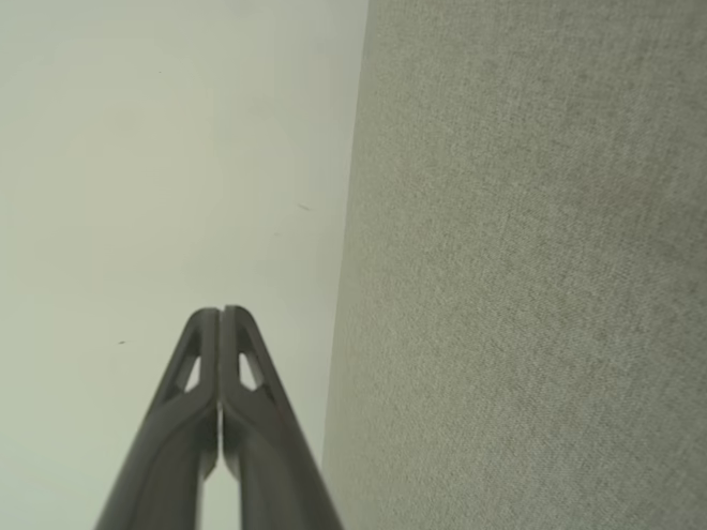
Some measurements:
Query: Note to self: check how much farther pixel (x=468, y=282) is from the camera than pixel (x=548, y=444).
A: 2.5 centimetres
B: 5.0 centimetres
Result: B
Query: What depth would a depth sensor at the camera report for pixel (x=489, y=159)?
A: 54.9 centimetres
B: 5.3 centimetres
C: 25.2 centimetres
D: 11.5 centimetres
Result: C
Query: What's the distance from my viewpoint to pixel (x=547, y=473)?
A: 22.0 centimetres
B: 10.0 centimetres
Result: A
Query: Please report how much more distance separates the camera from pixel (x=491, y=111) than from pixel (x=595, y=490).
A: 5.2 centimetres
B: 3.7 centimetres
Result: A
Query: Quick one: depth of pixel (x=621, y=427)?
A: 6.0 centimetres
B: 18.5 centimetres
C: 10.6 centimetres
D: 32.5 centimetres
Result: B
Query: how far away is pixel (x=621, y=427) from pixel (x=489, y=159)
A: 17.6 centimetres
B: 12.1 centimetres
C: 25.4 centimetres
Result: B
